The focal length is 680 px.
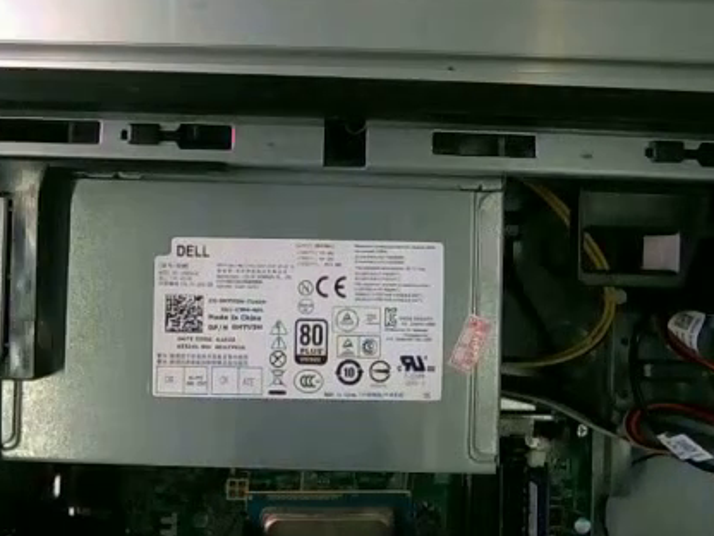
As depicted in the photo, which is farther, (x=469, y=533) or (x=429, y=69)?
(x=429, y=69)

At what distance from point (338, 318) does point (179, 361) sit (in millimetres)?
44

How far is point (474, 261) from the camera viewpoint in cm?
18.8

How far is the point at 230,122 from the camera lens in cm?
17.2

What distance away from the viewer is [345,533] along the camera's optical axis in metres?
0.149

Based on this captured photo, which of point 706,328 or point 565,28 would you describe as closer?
point 706,328

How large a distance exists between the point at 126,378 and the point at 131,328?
0.044 ft

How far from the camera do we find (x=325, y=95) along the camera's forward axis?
0.171 m

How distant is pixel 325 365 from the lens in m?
0.182

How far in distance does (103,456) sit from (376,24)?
10.16 inches

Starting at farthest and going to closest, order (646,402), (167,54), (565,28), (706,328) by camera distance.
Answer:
(565,28), (167,54), (646,402), (706,328)

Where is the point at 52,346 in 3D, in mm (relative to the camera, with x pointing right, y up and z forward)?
(-81, -21, 173)

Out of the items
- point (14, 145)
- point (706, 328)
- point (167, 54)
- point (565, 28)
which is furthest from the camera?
point (565, 28)

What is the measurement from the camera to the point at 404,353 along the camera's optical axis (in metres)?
0.185

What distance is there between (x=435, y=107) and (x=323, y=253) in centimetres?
4.7

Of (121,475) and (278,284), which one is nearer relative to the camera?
(278,284)

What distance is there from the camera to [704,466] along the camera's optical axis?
10.82 inches

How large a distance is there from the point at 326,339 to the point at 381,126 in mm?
58

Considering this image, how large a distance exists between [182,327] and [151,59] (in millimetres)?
206

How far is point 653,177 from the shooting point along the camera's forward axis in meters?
0.186

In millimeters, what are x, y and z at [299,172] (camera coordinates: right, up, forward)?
(-16, 25, 181)

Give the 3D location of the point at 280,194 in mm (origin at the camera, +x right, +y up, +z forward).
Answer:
(-21, 20, 182)

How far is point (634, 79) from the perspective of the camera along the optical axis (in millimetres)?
365
